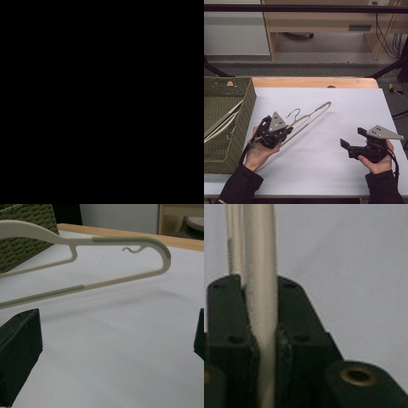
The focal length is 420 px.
**Quick one: depth of the spot at pixel (237, 356)? Use centimeters. Use a full sentence.**
The photo places the spot at pixel (237, 356) at a depth of 7.9 centimetres.

**Is it the spot at pixel (329, 342) or the spot at pixel (401, 249) that's closer to the camera? Use a full sentence.**
Of the spot at pixel (329, 342) and the spot at pixel (401, 249), the lower depth value goes to the spot at pixel (329, 342).

**Calculate the distance from the spot at pixel (401, 249) to the spot at pixel (311, 381). Use centimeters. Reply in plain English.**
Straight-line distance, the spot at pixel (401, 249) to the spot at pixel (311, 381): 19.5 centimetres.

**How much distance lies between the spot at pixel (243, 405) and the spot at pixel (241, 358), point to point? Use centimeters. Use a full sentence.**
Going straight from the spot at pixel (243, 405) to the spot at pixel (241, 358) covers 1.0 centimetres.

